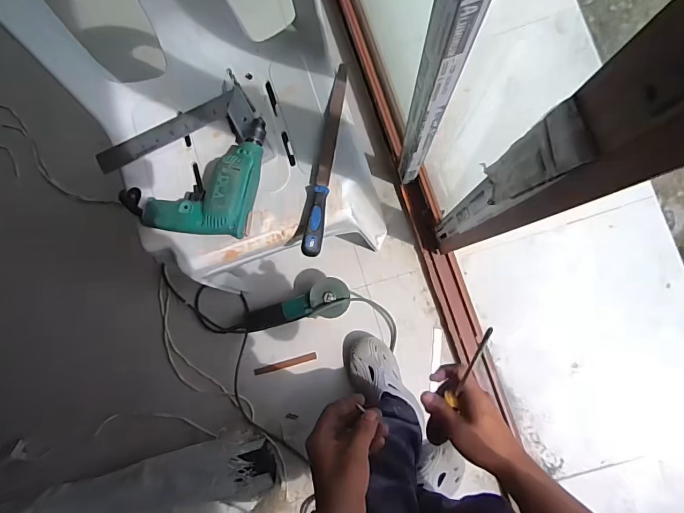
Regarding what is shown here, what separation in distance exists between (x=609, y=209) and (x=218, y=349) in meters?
1.148

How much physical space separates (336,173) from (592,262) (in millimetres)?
876

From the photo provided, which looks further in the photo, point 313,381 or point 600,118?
point 313,381

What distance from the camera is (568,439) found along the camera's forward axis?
41.99 inches

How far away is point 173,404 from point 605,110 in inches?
46.08

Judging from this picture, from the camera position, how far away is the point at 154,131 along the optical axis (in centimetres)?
67.9

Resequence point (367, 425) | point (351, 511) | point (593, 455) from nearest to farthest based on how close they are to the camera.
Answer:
point (351, 511) < point (367, 425) < point (593, 455)

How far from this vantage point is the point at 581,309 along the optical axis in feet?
3.708

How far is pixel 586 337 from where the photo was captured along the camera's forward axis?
1.115 m

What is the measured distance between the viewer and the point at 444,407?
492 millimetres

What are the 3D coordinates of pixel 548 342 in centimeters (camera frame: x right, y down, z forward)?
(54.0, 22.6, 109.4)

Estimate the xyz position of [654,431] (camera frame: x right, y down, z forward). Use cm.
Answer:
(82.1, 46.1, 110.1)

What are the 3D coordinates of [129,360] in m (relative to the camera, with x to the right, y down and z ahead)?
(-0.584, 0.286, 1.150)

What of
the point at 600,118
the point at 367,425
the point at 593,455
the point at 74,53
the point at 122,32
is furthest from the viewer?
the point at 122,32

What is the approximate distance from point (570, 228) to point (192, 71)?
99.3 centimetres

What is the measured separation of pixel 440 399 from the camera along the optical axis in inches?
19.81

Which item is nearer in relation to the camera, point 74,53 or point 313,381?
point 74,53

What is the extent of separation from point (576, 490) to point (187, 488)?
0.987 metres

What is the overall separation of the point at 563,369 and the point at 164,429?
3.478ft

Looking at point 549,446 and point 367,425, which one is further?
point 549,446

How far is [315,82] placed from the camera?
0.670 m

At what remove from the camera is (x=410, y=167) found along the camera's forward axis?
941 mm

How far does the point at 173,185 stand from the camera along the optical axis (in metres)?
0.679
